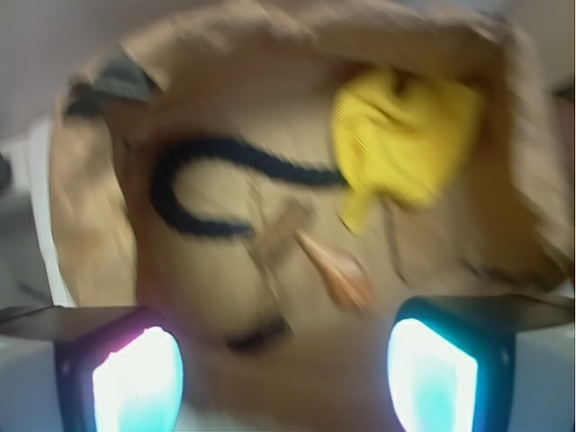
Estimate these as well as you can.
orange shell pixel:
<342, 274>
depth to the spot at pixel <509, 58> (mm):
128
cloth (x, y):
<403, 144>
